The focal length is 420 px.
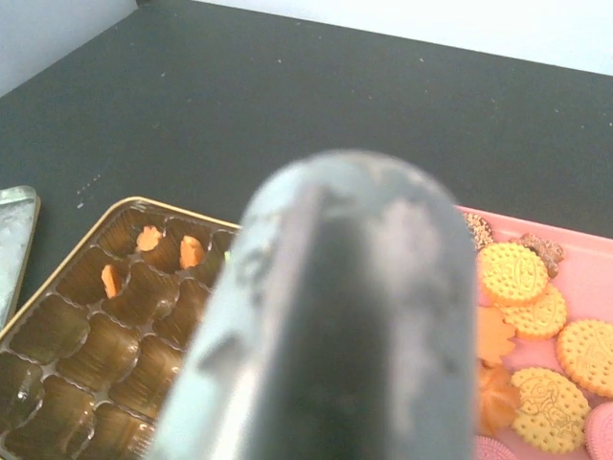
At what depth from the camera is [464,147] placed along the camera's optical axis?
398 millimetres

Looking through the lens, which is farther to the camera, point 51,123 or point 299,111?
point 51,123

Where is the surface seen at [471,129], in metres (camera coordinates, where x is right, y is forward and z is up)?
(0.163, 0.411, 0.099)

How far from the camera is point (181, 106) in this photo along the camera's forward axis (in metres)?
0.487

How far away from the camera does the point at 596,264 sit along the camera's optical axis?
0.303 m

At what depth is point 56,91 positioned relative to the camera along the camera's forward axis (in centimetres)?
54.3

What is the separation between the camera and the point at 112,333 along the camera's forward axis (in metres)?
0.263

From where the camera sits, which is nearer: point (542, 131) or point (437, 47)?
point (542, 131)

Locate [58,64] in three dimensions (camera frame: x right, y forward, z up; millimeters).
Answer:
(-360, 590, 240)

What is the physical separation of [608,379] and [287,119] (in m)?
0.353

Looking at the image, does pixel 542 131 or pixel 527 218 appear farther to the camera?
pixel 542 131

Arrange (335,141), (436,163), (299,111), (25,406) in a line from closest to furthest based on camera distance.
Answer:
(25,406), (436,163), (335,141), (299,111)

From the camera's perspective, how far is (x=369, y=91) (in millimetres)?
468

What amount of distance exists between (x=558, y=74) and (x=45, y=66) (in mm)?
727

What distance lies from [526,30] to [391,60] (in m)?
0.153

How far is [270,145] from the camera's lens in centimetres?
42.7

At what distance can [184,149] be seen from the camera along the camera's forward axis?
0.436m

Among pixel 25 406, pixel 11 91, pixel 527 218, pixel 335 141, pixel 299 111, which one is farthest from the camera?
pixel 11 91

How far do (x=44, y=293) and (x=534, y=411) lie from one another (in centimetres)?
31.6

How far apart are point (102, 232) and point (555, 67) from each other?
49.3 centimetres

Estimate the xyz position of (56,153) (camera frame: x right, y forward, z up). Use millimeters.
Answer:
(-280, 455, 85)

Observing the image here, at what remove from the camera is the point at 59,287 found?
277 mm

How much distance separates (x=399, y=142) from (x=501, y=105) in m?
0.119
